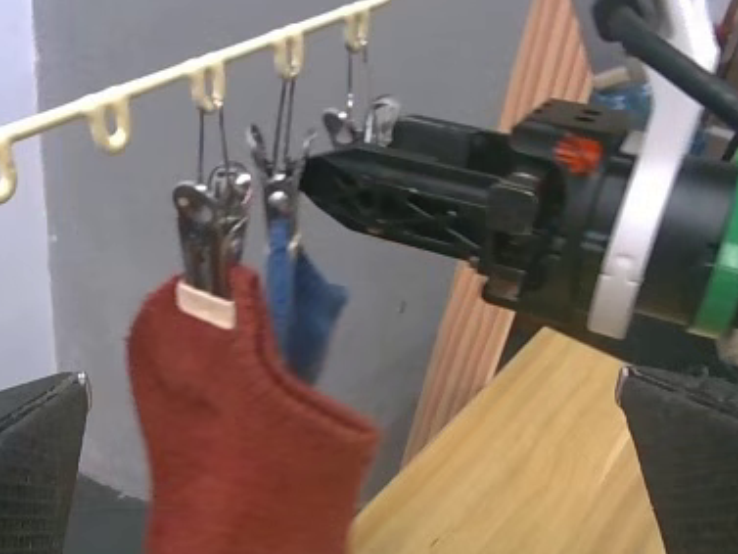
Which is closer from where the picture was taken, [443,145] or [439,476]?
[443,145]

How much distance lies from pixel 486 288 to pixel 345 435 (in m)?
0.06

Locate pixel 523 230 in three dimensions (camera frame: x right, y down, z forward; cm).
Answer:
(4.0, -1.2, 20.9)

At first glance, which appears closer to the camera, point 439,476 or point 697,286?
point 697,286

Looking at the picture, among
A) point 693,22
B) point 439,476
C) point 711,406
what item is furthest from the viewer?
point 439,476

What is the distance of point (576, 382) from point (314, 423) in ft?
1.25

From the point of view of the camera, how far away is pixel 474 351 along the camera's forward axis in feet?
1.85

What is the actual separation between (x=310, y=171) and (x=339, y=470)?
9.4cm

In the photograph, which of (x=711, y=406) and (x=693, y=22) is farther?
(x=693, y=22)

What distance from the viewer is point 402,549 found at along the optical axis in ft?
1.35

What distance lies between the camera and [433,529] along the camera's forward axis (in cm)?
42.8

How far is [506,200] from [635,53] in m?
0.05

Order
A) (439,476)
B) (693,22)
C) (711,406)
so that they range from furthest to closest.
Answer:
(439,476) → (693,22) → (711,406)

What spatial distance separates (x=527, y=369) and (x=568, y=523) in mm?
146

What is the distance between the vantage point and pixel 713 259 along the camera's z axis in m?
0.21

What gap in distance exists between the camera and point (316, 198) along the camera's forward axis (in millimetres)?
246

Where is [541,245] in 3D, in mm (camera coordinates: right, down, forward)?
(46, -8, 216)

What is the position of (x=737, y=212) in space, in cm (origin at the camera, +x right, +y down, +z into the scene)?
(9.4, -1.6, 20.7)

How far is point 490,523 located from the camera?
0.44m

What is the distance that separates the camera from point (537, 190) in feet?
0.69

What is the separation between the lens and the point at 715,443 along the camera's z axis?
8.5 cm

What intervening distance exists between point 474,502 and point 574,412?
12.2 cm

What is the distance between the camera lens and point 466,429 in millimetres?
508
